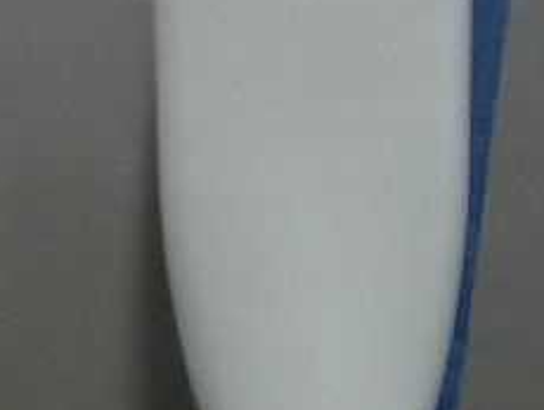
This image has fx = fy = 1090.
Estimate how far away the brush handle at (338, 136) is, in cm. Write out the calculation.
Physical span ≈ 4.4 cm
Edge pixels: (159, 138), (465, 136)
Span in the image = √((465 − 159)² + (138 − 136)²) = 306 px
Depth = focal length × physical span ÷ span in the image = 1090 × 4.4 ÷ 306 = 15.7 cm
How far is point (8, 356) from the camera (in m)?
0.284
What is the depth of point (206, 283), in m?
0.152
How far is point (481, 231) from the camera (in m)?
0.262
